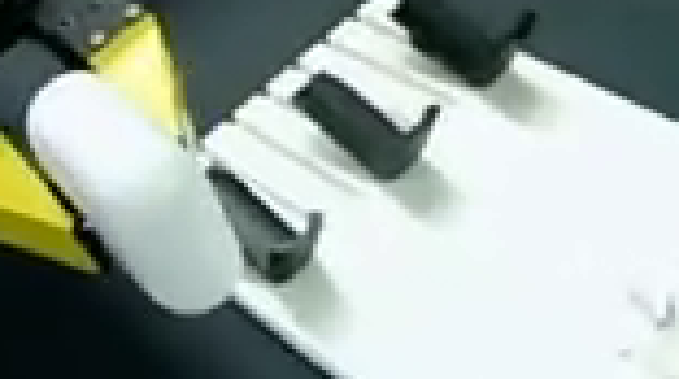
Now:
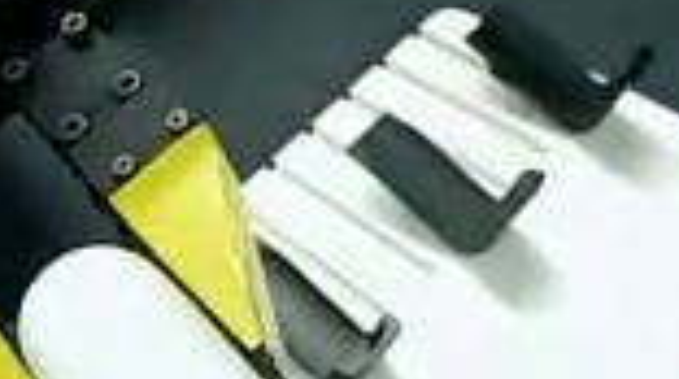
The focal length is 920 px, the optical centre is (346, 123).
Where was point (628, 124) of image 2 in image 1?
[521, 78]
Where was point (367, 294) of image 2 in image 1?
[301, 207]
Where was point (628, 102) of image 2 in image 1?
[521, 61]
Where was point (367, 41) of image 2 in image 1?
[312, 24]
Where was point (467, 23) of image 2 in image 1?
[391, 5]
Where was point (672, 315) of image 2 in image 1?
[552, 223]
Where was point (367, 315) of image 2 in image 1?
[300, 220]
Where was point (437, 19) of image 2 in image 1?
[370, 5]
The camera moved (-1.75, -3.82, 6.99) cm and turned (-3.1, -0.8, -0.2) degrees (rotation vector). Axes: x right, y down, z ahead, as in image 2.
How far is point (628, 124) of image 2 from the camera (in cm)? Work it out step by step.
Same point in image 1: (521, 78)
Lens distortion: too large to triangulate
Depth ~ 30.7 cm
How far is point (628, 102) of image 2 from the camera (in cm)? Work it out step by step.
Same point in image 1: (521, 61)
Lens distortion: too large to triangulate
Depth ~ 31.3 cm
